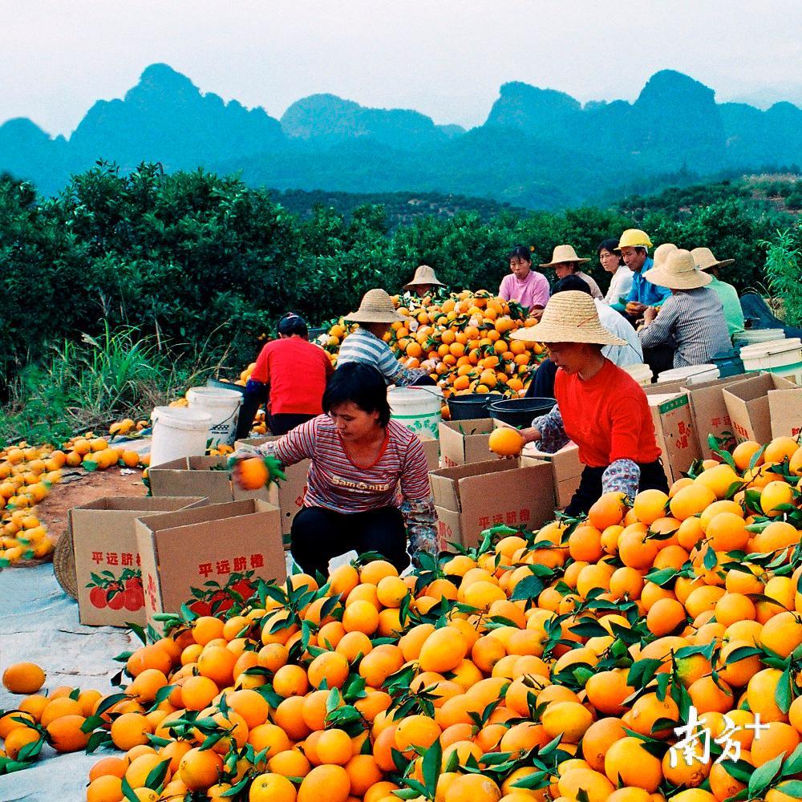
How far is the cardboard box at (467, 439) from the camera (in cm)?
463.3
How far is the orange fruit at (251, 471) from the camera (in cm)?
330.5
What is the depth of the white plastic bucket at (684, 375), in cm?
506.6
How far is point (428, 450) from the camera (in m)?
5.055
